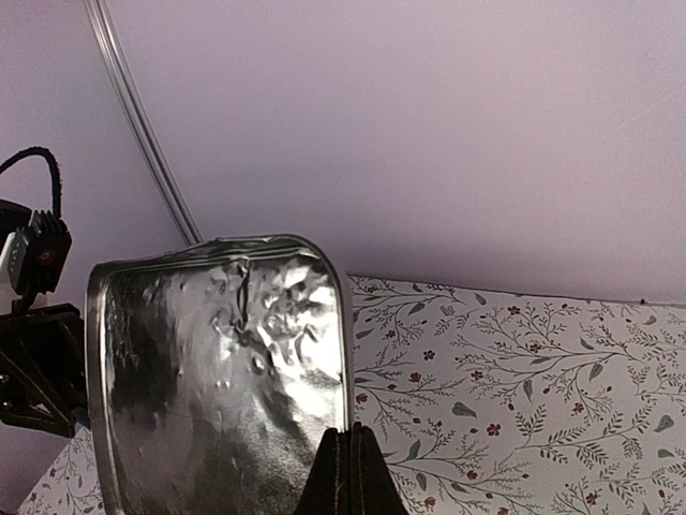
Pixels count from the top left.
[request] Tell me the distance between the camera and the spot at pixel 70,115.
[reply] 0.503 metres.
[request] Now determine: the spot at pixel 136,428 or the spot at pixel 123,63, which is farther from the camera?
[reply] The spot at pixel 123,63.
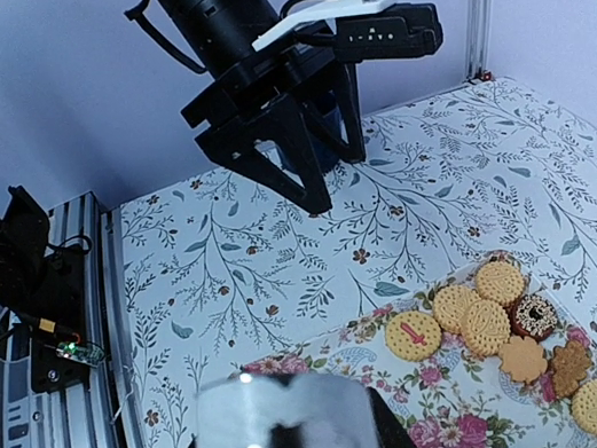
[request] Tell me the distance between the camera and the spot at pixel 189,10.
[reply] 0.196 metres.
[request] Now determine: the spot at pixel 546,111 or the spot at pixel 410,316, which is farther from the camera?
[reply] The spot at pixel 546,111.
